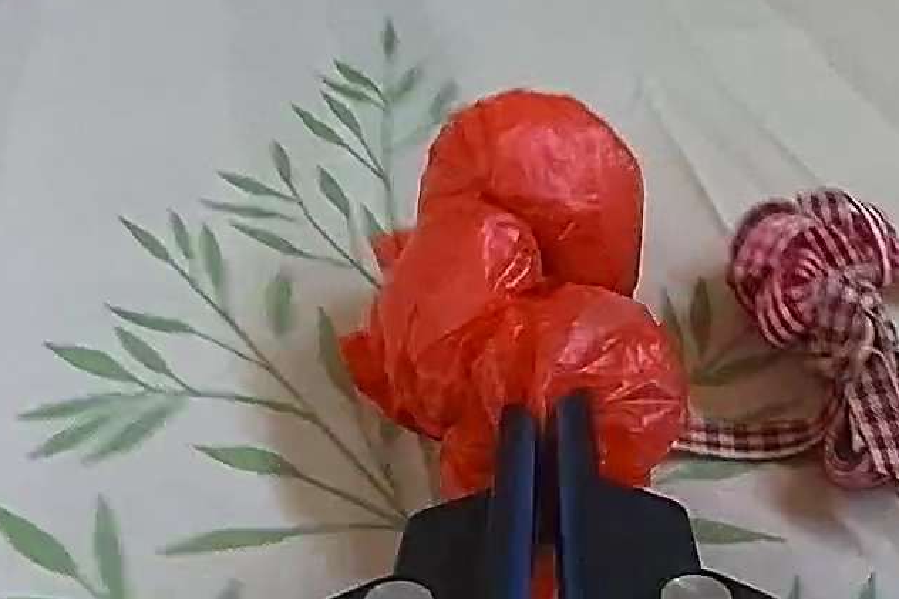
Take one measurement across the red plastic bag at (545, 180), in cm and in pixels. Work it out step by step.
Physical size ≈ 3.9 cm
Edges: (443, 129), (642, 229)
Size in the image = sqrt((642 - 443)^2 + (229 - 129)^2) = 223 px
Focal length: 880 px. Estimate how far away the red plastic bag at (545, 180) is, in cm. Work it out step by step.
Distance = focal length * physical size / size in the image = 880 * 3.9 / 223 = 15.4 cm
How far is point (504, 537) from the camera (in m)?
0.092
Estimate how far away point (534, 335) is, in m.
0.131
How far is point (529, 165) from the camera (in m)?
0.147
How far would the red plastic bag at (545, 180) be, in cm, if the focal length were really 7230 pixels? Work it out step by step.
Distance = focal length * physical size / size in the image = 7230 * 3.9 / 223 = 126.4 cm
